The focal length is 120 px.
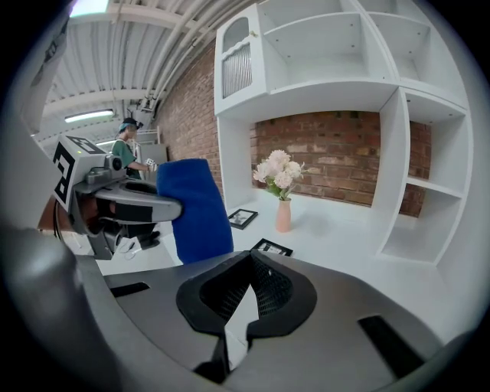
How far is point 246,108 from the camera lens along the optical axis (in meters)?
0.437

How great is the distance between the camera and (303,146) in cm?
57.8

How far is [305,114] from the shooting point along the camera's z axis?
0.516m

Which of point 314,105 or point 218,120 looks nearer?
point 314,105

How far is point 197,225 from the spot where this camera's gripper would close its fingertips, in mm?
69

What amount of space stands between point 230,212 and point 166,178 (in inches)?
20.38

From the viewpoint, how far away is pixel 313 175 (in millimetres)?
592

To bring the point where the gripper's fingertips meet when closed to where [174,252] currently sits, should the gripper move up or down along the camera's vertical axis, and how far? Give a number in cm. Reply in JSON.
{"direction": "down", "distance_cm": 14.5}

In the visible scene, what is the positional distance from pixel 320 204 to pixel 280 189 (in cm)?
31.7

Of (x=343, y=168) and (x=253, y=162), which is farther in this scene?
(x=253, y=162)

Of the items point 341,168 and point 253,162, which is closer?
point 341,168

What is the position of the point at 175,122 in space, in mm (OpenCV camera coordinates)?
(-1266, -1184, 1523)

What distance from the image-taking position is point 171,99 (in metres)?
1.469

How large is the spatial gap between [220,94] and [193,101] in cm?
108.6

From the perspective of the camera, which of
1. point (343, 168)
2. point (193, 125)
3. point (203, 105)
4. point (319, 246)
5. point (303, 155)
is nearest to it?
point (319, 246)

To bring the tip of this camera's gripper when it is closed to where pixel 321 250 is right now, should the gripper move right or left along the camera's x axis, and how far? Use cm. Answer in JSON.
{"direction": "right", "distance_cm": 23.1}

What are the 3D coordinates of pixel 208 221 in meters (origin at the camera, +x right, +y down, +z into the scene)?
(-0.055, 0.035, 0.141)

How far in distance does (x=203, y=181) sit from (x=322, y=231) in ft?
1.519

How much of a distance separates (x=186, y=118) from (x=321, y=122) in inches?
63.74

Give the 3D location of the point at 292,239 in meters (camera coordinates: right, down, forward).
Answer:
(0.143, 0.161, 0.382)

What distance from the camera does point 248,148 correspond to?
2.313 ft

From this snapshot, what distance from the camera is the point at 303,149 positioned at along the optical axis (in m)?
0.587

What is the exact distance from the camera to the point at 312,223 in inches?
18.52

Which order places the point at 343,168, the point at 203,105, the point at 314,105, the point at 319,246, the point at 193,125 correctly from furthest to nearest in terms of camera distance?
the point at 193,125 > the point at 203,105 > the point at 343,168 > the point at 314,105 > the point at 319,246

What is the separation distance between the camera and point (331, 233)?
0.385m

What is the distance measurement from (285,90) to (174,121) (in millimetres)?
2068

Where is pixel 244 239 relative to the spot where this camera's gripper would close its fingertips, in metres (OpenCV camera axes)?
(-0.018, 0.111, 0.293)
